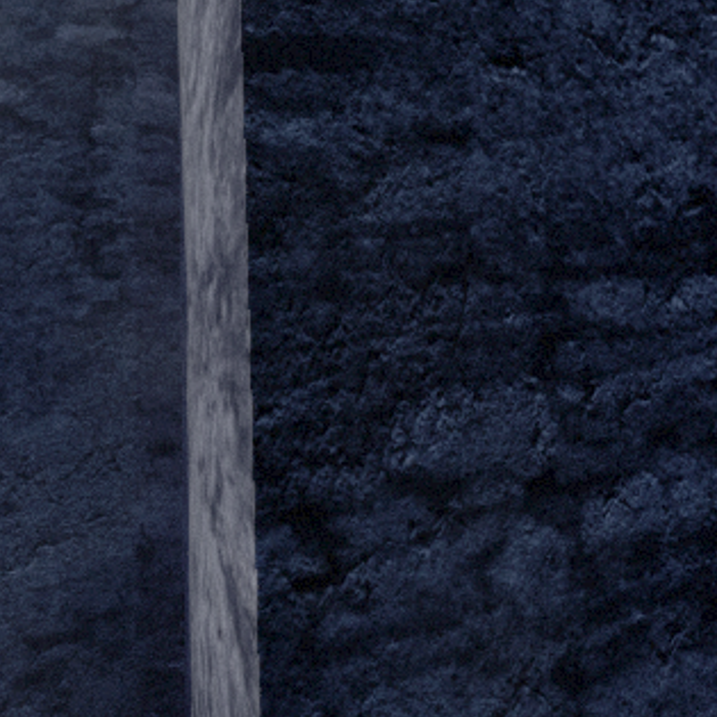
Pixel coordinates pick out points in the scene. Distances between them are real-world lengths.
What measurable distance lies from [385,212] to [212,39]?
0.82 m

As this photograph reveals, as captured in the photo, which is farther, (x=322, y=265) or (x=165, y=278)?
(x=165, y=278)

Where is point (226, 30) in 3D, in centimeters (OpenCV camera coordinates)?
(-27, -68, 147)

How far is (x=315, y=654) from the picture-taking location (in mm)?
1250

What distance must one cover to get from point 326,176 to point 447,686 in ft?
2.87

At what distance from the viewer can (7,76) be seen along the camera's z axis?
11.4 feet

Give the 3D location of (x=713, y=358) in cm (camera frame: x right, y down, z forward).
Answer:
(75, 0, 147)

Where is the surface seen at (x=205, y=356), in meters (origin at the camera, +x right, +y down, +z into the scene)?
(-0.41, -0.02, 2.14)

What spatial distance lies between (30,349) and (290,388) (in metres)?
2.60

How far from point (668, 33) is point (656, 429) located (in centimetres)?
88

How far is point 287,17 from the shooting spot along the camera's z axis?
4.10ft

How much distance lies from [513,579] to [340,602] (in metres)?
0.31

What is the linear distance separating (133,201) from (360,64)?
255 centimetres

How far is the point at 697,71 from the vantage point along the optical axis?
149 cm

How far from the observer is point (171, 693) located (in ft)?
11.9

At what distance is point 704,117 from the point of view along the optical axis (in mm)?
1487

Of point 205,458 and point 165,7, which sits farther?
point 165,7

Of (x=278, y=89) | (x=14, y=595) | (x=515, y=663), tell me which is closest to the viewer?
(x=278, y=89)

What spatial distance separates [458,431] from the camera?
1319mm

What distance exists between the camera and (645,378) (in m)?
1.42

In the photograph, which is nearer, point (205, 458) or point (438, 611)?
point (438, 611)

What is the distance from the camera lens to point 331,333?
1.26 m

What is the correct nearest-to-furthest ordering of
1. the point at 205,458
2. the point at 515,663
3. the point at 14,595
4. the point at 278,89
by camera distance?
the point at 278,89, the point at 515,663, the point at 205,458, the point at 14,595
